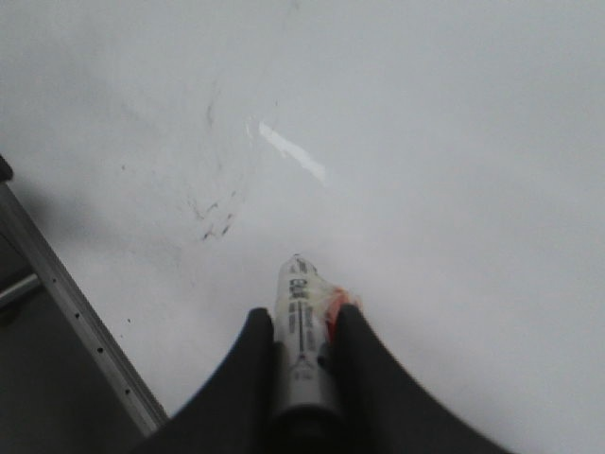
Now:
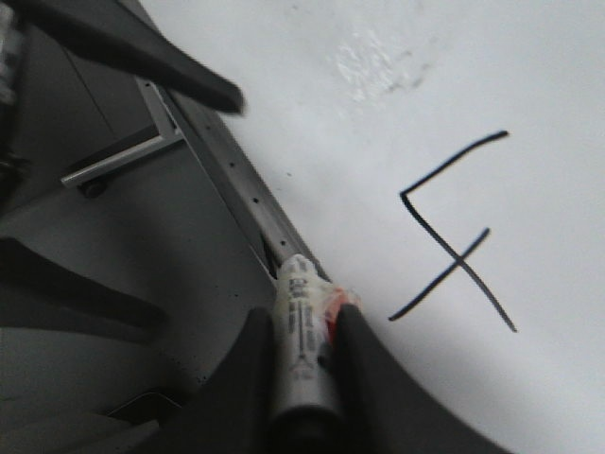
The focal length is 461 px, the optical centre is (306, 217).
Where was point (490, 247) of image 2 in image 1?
hidden
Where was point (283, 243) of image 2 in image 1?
[127, 392]
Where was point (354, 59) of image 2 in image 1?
[174, 211]
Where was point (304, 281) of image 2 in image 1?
moved
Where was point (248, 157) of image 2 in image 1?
[92, 306]
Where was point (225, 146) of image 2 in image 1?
[70, 297]
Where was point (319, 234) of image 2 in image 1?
[160, 378]
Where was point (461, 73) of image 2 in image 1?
[256, 221]
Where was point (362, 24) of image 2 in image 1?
[177, 181]
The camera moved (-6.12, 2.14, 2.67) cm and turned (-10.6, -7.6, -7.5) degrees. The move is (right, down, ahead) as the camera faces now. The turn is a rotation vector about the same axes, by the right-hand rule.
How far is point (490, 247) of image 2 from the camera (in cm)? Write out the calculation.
Match in image 1: hidden, so can't triangulate
Estimated depth ≈ 20.3 cm
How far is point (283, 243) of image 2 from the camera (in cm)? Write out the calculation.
Match in image 1: (127, 392)
Lens distortion: small
Without the rotation = (127, 392) rotated by (10.6, 7.6, 7.5) degrees = (187, 276)
Parallax in x = 187 − 283 = -96 px
Pixels from centre = 187 − 306 = -119 px
Depth = (focal length × move right − pixels from centre × move ahead) ÷ parallax = (461 × (-6.12) − (-119) × 2.67) ÷ (-96) = (-2821.32 − (-317.73)) ÷ (-96) = -2503.59 ÷ (-96) = 26.1 cm
